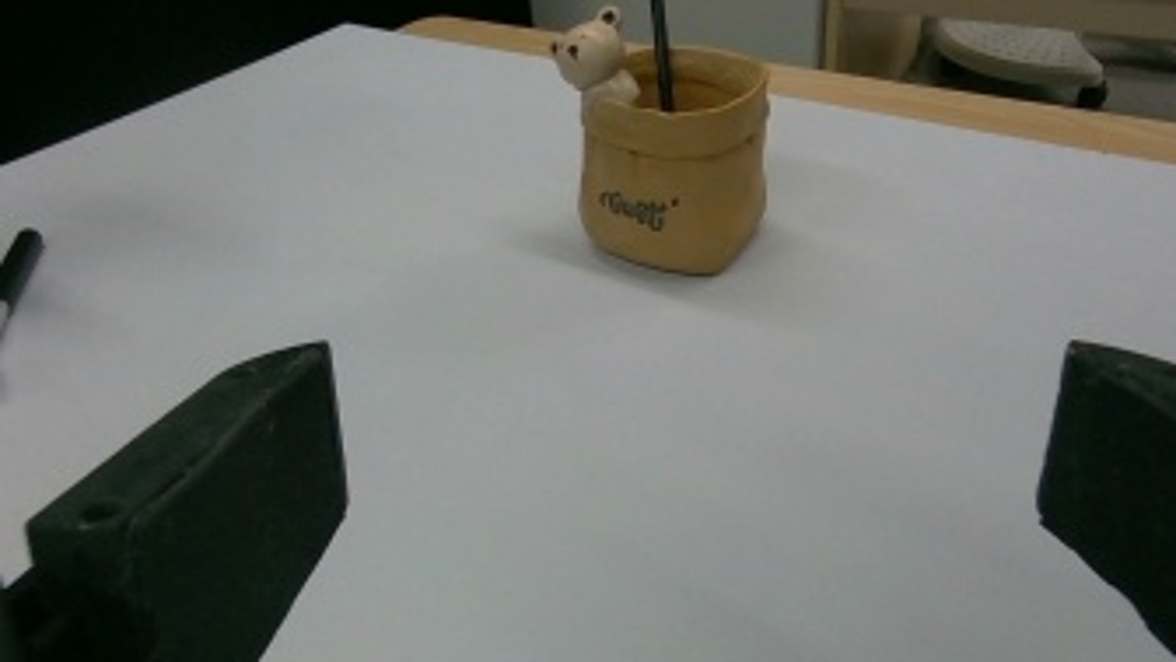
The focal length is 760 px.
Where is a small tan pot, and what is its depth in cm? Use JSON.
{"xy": [670, 201], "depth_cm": 30.8}
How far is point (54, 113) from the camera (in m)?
1.153
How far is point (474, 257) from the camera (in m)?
0.364
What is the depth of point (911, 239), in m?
0.339
